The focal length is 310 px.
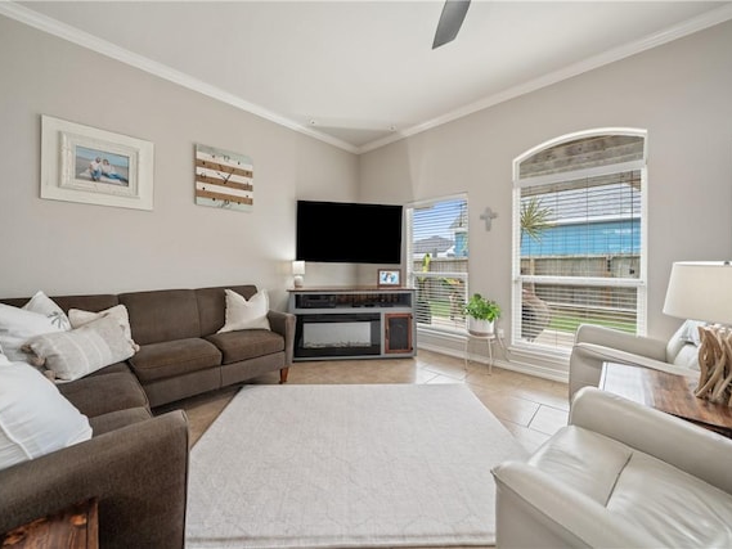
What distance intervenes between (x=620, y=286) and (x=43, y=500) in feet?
12.2

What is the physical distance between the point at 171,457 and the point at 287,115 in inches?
151

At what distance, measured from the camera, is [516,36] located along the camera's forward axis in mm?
2535

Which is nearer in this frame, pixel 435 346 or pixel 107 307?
pixel 107 307

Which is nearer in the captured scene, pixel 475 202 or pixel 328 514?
pixel 328 514

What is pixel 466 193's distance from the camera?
149 inches

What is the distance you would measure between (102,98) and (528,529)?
12.7 feet

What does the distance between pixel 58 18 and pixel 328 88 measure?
2.16 metres

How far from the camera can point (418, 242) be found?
4405 millimetres

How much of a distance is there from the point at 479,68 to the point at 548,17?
68 cm

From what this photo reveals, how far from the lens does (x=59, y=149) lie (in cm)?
236

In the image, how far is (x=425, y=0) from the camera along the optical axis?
216 cm

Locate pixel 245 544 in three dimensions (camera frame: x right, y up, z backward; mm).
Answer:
(-491, -1092, -1240)

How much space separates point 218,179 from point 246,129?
28.8 inches

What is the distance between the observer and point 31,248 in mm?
2269

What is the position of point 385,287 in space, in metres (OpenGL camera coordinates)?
(0.24, -0.16, -4.00)

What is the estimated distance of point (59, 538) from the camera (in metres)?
0.67

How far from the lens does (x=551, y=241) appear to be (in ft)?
10.6

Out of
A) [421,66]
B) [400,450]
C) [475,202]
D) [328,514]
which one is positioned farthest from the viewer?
[475,202]

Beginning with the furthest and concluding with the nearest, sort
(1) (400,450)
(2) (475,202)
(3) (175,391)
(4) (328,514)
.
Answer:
(2) (475,202) > (3) (175,391) > (1) (400,450) > (4) (328,514)

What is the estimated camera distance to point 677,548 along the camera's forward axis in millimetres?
816

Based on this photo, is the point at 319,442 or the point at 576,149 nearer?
the point at 319,442

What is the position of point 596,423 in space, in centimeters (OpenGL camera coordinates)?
(96, -62, -133)
